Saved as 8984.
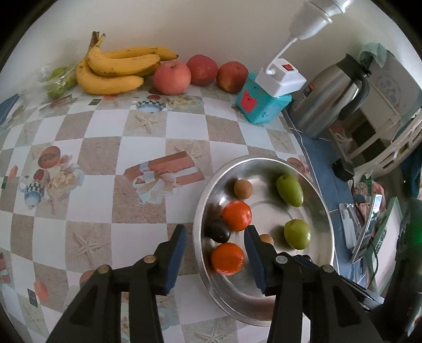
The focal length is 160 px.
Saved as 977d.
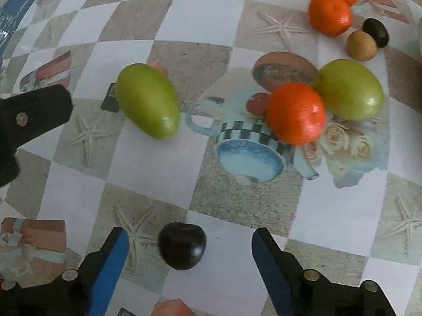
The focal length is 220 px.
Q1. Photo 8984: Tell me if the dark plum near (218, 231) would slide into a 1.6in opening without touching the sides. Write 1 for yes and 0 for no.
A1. 1

